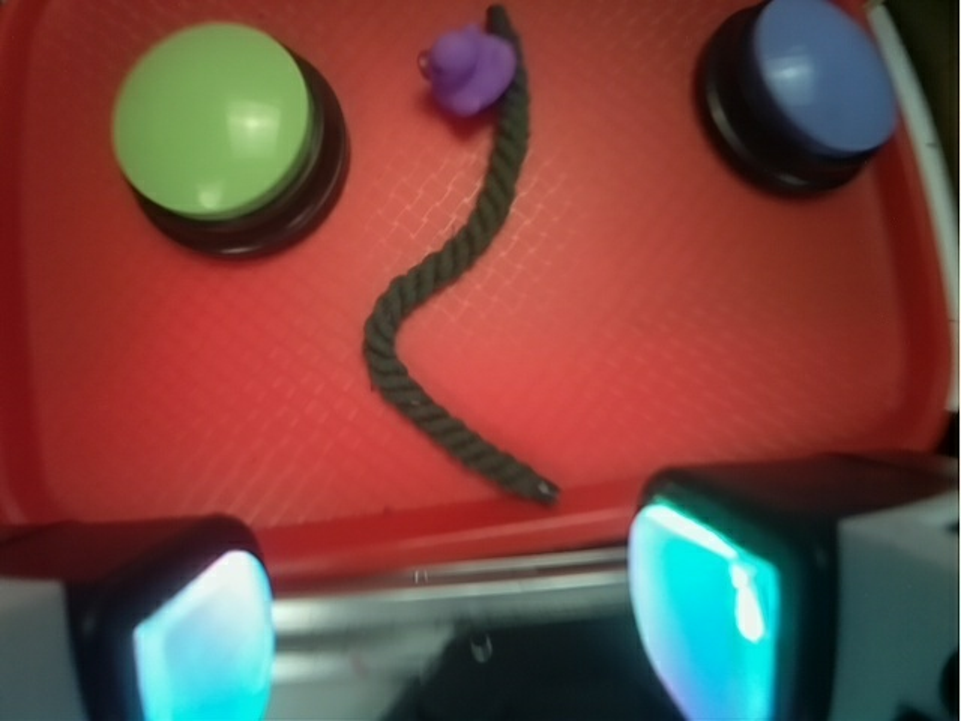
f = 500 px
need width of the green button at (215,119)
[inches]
3 inches
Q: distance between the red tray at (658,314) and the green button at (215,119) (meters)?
0.18 meters
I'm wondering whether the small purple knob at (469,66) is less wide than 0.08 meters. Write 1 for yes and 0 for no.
1
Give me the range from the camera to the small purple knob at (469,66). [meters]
0.17 meters
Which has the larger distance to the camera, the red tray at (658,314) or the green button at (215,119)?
the red tray
